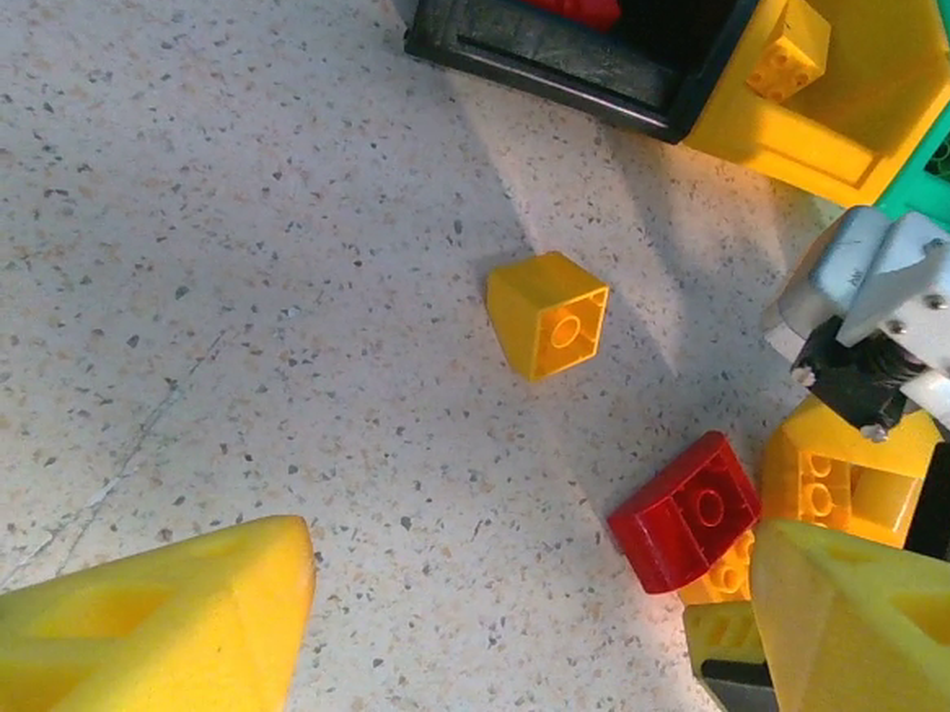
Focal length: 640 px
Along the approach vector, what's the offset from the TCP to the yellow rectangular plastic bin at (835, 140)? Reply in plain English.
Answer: 23.1 cm from the fingertips.
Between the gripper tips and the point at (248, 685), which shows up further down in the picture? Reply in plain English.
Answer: The point at (248, 685) is further down in the picture.
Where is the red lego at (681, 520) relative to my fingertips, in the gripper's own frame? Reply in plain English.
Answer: It's 5.3 cm to the right, 9.1 cm down and 9.9 cm forward in the gripper's frame.
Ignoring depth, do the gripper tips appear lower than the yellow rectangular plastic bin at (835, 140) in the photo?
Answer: Yes.
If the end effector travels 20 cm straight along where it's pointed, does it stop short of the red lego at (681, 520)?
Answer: no
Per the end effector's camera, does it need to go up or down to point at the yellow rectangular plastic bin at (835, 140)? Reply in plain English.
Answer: Shift up.
